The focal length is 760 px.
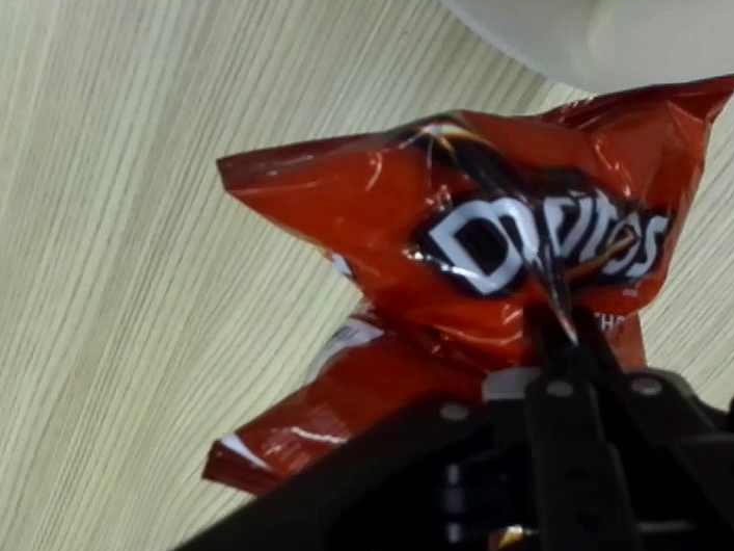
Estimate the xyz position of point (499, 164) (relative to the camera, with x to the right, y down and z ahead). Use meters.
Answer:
(0.025, -0.021, 0.141)

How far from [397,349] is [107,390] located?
0.315 m

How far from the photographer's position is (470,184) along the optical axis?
141mm

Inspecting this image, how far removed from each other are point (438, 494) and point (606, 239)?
62 mm

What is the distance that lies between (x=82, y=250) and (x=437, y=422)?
1.022ft

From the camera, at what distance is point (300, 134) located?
0.336 meters

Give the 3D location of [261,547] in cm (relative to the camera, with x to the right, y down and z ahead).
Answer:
(-1.3, 3.3, 9.3)

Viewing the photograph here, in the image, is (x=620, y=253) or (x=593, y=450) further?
(x=620, y=253)

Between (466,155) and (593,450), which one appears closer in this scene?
(593,450)

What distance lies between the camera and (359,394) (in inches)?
6.05

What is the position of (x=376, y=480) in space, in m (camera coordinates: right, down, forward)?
(0.001, 0.028, 0.104)

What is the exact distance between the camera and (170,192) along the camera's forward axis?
36.3cm

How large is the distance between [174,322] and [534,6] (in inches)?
9.64

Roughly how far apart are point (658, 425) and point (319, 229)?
7.2 centimetres

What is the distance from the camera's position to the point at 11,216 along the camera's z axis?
38.5 cm

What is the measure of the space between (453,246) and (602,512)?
0.215ft

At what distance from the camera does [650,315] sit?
35.2cm

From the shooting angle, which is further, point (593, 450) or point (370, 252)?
point (370, 252)

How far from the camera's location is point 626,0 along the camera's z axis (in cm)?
26.2

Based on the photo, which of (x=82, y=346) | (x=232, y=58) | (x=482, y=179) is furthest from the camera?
(x=82, y=346)

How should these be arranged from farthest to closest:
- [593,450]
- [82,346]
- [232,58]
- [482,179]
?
[82,346]
[232,58]
[482,179]
[593,450]

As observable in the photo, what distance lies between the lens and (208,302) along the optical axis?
0.390m

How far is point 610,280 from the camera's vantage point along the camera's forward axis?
6.01 inches
